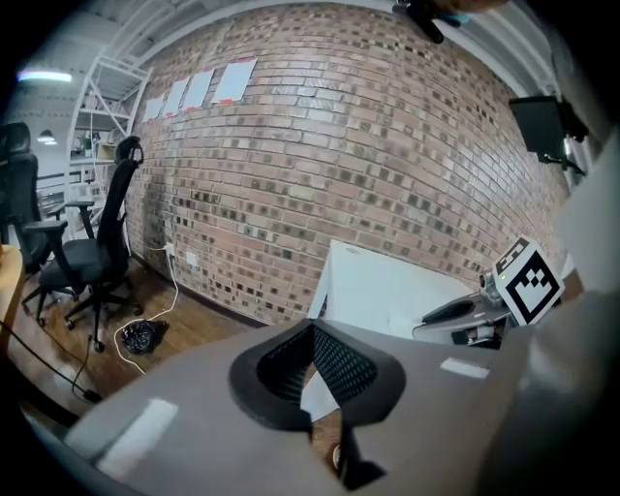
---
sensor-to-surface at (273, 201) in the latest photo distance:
656 mm
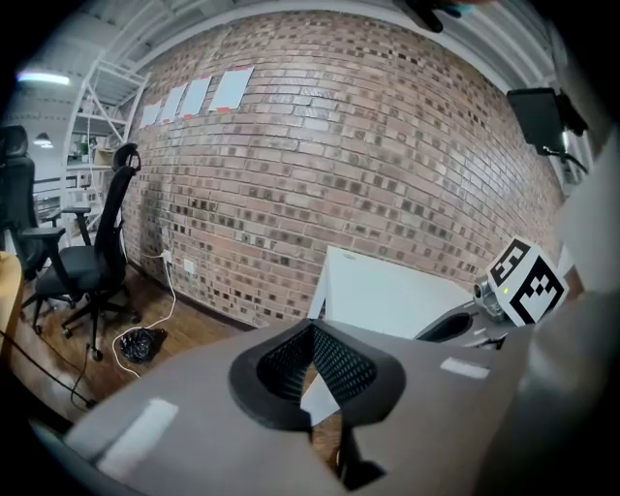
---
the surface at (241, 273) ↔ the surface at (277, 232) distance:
335 mm
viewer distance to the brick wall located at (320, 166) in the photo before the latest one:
582 mm
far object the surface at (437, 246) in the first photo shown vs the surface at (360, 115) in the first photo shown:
The surface at (437, 246) in the first photo shown
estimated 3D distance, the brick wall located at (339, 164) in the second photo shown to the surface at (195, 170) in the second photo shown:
791 mm
